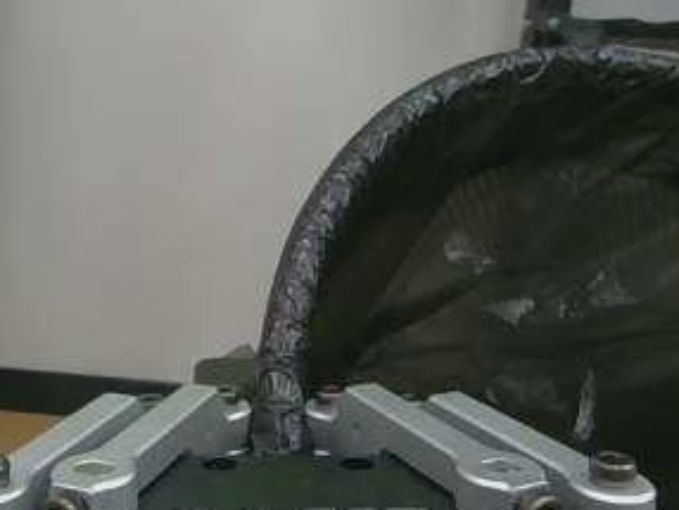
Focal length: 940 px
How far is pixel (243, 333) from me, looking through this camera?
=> 126.3 cm
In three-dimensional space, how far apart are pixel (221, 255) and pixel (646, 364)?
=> 99.7 cm
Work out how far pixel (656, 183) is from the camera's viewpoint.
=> 27.1 cm
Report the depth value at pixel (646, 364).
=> 26.7 cm
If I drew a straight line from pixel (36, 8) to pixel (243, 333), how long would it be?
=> 50.5 cm
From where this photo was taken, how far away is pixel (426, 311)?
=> 26.0 cm
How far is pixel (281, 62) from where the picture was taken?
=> 118.4 cm
